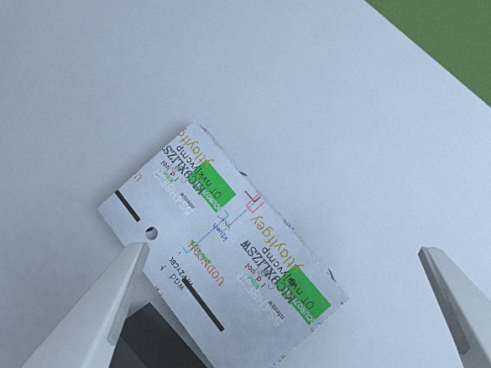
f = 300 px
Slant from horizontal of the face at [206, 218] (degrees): 0°
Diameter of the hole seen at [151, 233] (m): 0.009 meters
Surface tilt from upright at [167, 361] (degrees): 0°
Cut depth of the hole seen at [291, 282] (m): 0.004 meters
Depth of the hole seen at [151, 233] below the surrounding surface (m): 0.009 meters
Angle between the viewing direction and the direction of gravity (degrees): 10°
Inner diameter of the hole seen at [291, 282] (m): 0.005 meters
